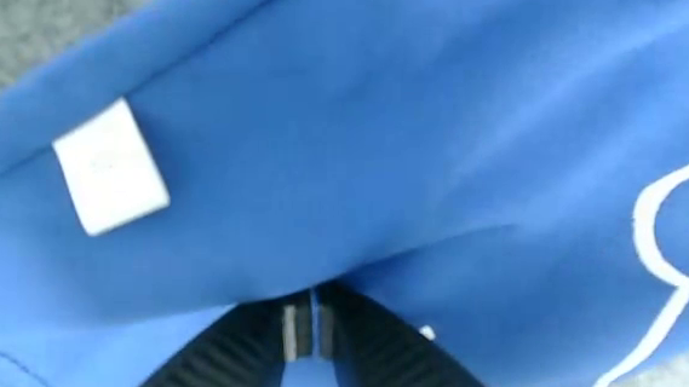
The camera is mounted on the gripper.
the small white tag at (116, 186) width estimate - 17 millimeters.
